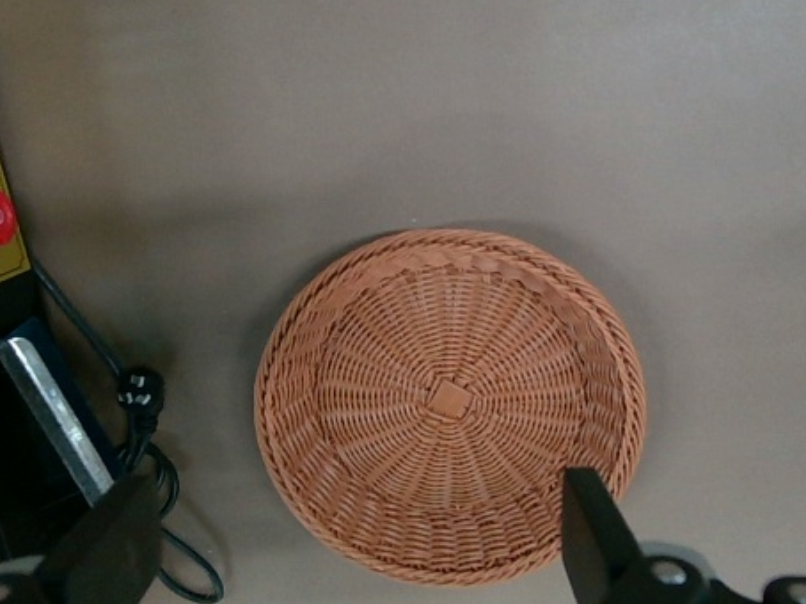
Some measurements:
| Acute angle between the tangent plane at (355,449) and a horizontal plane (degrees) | 3 |
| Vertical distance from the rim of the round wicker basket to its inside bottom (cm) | 4.4 |
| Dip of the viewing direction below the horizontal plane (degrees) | 72 |
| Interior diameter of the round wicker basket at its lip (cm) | 27.2 |
